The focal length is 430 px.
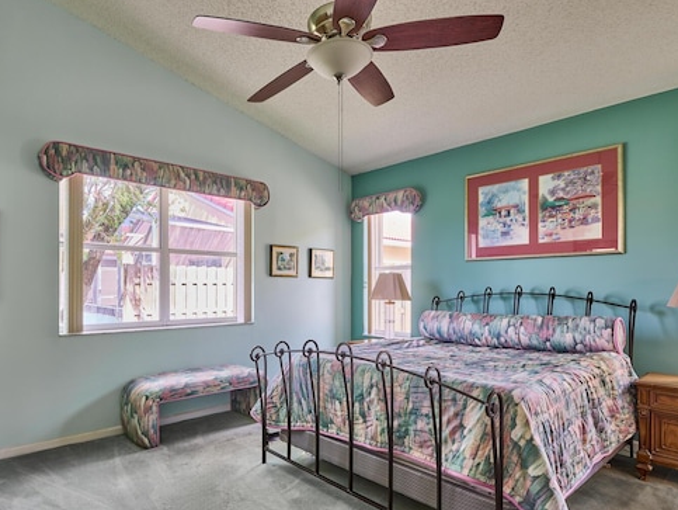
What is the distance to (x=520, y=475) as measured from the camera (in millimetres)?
1734

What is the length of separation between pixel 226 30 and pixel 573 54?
2332mm

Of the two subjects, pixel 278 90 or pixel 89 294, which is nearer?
pixel 278 90

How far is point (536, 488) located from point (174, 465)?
7.83 ft

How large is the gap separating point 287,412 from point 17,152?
278cm

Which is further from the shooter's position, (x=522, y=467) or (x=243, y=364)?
(x=243, y=364)

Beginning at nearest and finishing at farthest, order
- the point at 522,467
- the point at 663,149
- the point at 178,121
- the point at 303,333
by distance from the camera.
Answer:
the point at 522,467 → the point at 663,149 → the point at 178,121 → the point at 303,333

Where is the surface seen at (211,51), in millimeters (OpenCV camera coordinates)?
(-1055, -1663, 3687)

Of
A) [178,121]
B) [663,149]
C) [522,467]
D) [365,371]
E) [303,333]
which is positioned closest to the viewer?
[522,467]

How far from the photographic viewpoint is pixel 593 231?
3.57m

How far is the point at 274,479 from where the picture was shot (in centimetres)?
270

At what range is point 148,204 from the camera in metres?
4.07

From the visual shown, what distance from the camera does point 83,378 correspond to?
347cm

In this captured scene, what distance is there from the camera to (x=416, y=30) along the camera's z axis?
1951mm

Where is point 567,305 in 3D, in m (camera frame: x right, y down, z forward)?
(1.94, 0.44, 3.66)

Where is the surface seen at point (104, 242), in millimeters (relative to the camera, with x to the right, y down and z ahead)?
(-2047, -99, 3778)

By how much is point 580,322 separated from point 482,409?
172 centimetres

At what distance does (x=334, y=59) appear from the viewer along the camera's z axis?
1961 millimetres

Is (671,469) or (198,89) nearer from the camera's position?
(671,469)

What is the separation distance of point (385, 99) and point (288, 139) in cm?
262

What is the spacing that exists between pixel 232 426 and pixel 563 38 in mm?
3923

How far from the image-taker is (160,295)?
4.08m

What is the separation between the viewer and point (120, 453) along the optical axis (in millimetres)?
3168
